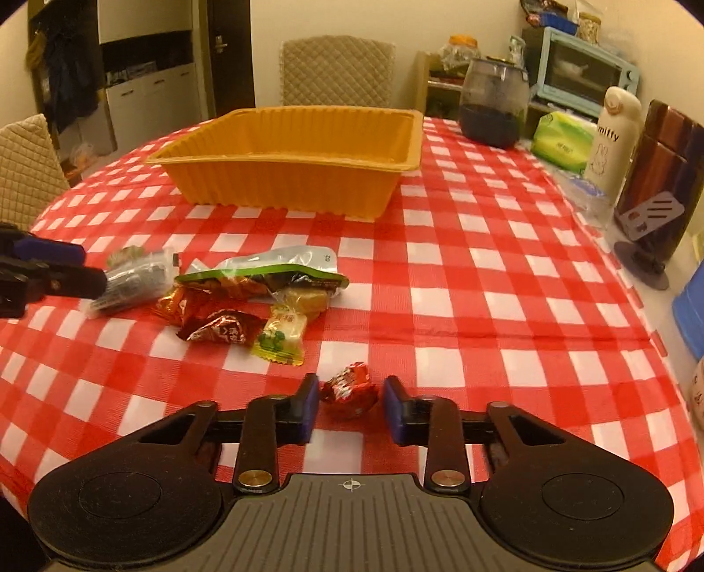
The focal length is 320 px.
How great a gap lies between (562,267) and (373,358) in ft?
0.660

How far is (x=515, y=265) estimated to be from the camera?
251 mm

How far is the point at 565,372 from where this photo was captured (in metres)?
0.175

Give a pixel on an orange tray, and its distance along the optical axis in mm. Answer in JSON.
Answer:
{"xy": [396, 131], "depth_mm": 376}

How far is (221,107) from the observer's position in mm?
2694

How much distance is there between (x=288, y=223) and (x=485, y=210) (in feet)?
0.658

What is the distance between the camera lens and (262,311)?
8.17 inches

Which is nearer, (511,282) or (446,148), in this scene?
(511,282)

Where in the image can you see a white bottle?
[616,131]

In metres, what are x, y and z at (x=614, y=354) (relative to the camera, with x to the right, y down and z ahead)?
(0.194, 0.038, 0.183)

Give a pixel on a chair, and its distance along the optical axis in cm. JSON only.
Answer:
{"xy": [339, 71], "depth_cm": 99.3}

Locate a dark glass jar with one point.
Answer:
(492, 105)

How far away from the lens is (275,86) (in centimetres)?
123.1

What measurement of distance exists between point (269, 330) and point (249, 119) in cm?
36.6

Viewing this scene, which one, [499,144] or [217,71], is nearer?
[499,144]

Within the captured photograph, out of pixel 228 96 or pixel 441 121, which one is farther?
pixel 228 96

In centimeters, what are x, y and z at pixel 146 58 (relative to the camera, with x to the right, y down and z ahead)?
(-170.0, -202.7, 172.9)

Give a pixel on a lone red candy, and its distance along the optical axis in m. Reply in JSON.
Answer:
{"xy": [349, 391], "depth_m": 0.130}

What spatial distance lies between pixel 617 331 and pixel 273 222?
31.3 centimetres

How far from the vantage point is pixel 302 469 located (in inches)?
5.49

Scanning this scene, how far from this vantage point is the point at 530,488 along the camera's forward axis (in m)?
0.049

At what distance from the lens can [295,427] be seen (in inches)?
3.44
